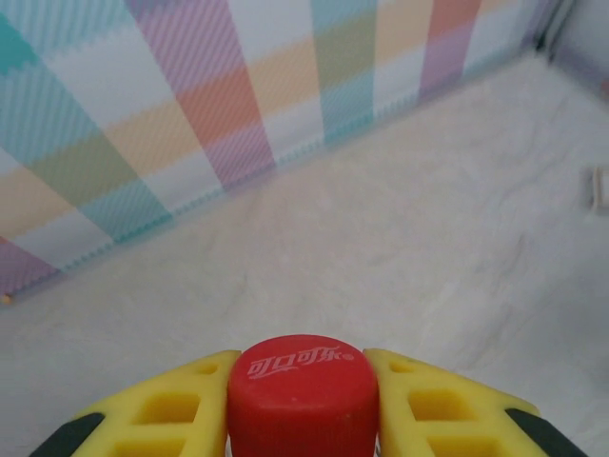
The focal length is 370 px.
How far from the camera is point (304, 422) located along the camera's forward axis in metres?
0.06

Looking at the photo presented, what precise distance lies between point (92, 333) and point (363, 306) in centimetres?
34.1

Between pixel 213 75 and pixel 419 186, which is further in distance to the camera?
pixel 419 186

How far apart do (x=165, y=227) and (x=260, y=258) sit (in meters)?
0.16

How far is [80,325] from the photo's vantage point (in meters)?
0.48

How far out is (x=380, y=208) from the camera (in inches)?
19.82

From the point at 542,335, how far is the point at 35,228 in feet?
2.00

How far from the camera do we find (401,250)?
0.47 metres

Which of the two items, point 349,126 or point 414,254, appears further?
point 349,126

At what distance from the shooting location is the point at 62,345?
0.47 metres

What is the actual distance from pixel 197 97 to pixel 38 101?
0.506 ft

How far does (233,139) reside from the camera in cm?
50.2

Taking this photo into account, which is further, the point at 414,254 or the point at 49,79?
the point at 414,254

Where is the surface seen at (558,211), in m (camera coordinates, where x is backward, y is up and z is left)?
(-0.471, 0.023, -0.330)

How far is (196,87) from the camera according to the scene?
0.41 meters

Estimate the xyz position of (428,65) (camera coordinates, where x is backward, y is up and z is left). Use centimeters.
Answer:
(-56.9, 25.2, -19.9)

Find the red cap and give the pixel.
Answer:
[303, 377]

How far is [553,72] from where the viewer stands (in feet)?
1.90
